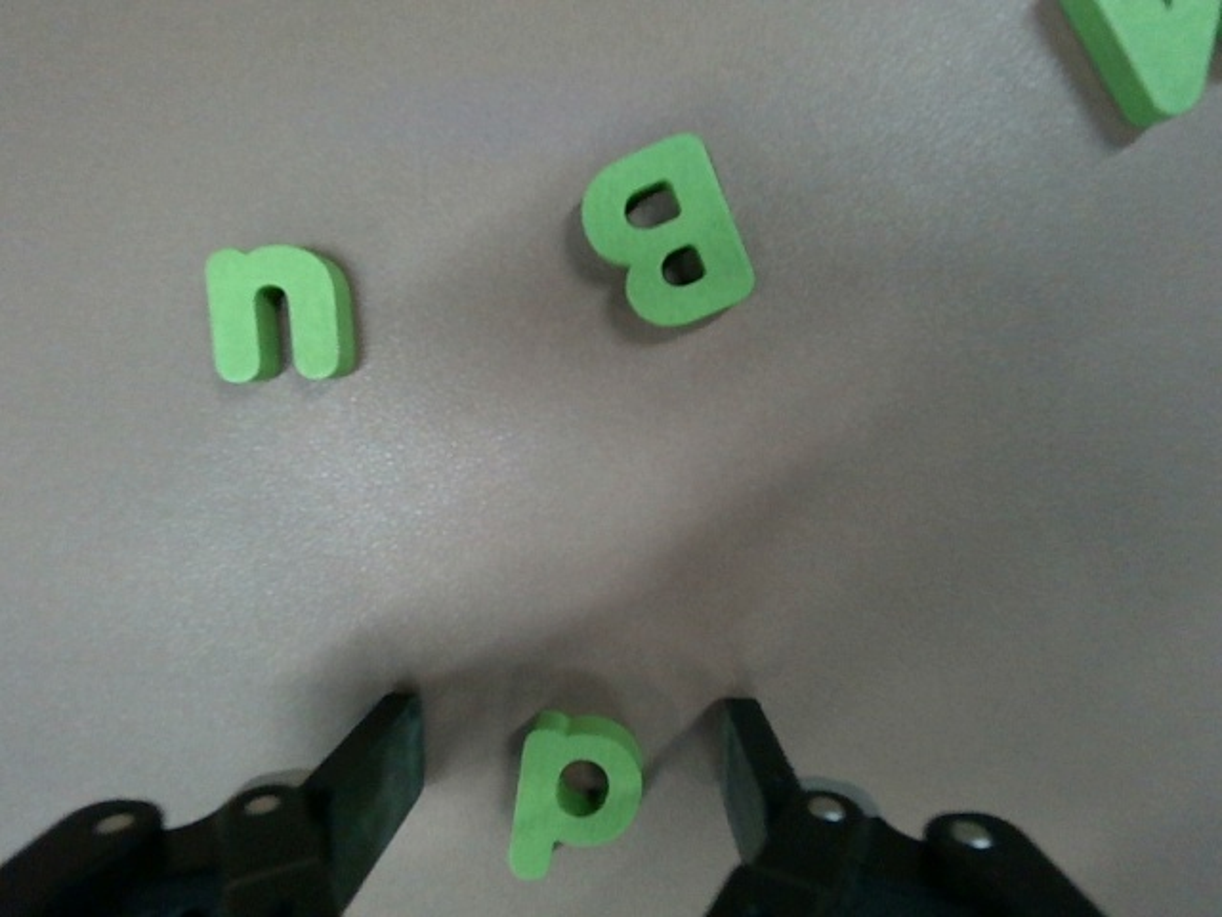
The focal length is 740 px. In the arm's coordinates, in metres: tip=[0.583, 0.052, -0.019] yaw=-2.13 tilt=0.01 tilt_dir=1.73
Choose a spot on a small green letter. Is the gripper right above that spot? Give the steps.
Small green letter: at (554, 812)
Going straight down, the gripper lands at: (570, 746)
Gap right in the image ~ -0.002 m
Gap up in the image ~ -0.005 m
Image right, in the arm's axes = (cos(yaw), sin(yaw)) = (cos(-2.13), sin(-2.13)) = (-0.531, -0.848)
Image up, in the arm's axes = (-sin(yaw), cos(yaw)) = (0.848, -0.531)
Move = gap right * image right + gap up * image up = -0.002 * (-0.531, -0.848) + (-0.005) * (0.848, -0.531) = (-0.003, 0.004) m
New position = tip + move = (0.583, 0.052) + (-0.003, 0.004) = (0.580, 0.056) m
Distance to move = sqrt((-0.003)**2 + 0.004**2) = 0.005 m
Lined up (within 0.02 m)? 0.005 < 0.02, so yes
